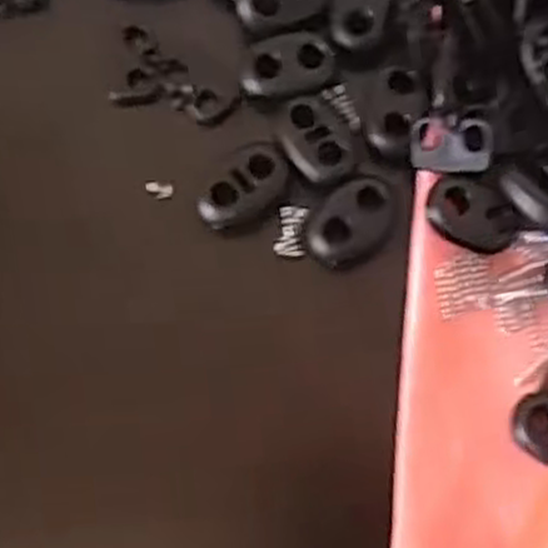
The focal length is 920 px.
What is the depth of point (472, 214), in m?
0.200
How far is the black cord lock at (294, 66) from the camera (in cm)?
20.5
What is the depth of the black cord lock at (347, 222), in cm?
20.2
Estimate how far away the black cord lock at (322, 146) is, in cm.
20.4
